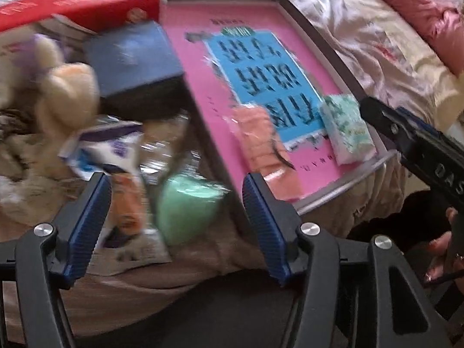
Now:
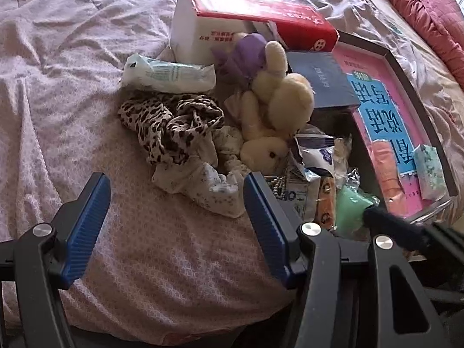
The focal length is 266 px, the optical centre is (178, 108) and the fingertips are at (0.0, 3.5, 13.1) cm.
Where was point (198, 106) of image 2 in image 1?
out of view
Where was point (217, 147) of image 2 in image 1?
[18, 157]
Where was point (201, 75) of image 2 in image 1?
out of view
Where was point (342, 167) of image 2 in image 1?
[161, 155]
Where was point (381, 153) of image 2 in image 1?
[247, 122]
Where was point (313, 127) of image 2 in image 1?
[107, 117]
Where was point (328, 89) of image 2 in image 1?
[137, 66]
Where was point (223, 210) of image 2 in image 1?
[20, 219]
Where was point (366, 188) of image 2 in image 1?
[215, 174]
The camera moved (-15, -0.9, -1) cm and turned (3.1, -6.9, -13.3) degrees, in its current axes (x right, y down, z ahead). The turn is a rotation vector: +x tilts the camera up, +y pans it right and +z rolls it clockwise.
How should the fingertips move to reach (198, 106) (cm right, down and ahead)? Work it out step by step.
In image 1: out of view, so can't triangulate
Depth ≈ 18.0 cm
Right of the camera = (x - centre x) × depth / focal length = (198 - 178) × 18.0 / 266 = 1.4 cm
Down from the camera = (y - centre y) × depth / focal length = (106 - 108) × 18.0 / 266 = -0.1 cm
Offset = (right, down, depth) - fingertips = (1.4, -0.1, 18.0) - (0.0, 3.5, 13.1) = (1.4, -3.6, 4.9) cm
Would the fingertips close on that exact spot? no
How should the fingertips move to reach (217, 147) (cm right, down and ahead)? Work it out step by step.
In image 1: (18, 157)
Lens distortion: too large to triangulate
Depth ≈ 21.3 cm
Right of the camera = (x - centre x) × depth / focal length = (217 - 178) × 21.3 / 266 = 3.1 cm
Down from the camera = (y - centre y) × depth / focal length = (147 - 108) × 21.3 / 266 = 3.1 cm
Offset = (right, down, depth) - fingertips = (3.1, 3.1, 21.3) - (0.0, 3.5, 13.1) = (3.1, -0.4, 8.2) cm
Would the fingertips close on that exact spot? no
